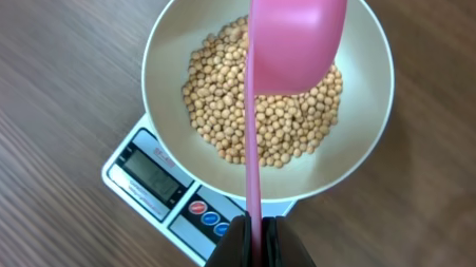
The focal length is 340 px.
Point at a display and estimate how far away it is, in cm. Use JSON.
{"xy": [144, 169], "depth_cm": 30.0}
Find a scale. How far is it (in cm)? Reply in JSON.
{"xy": [191, 212], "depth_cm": 29.4}
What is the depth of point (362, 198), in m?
0.312
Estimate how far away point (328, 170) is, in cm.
23.6
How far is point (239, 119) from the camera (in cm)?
26.7
